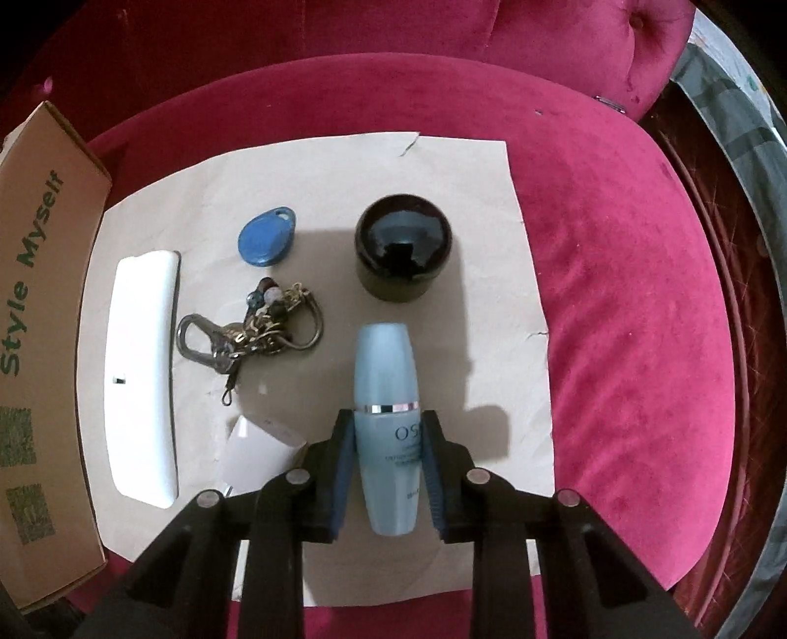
Prompt: Tapping the bottle at (386, 382) on its left side as the camera sees it: will that move the bottle at (386, 382) away from the blue disc?
Response: yes

Prompt: If a vertical line swept across the image from right to left, which would it hit last: the bottle at (386, 382) or the blue disc?
Response: the blue disc

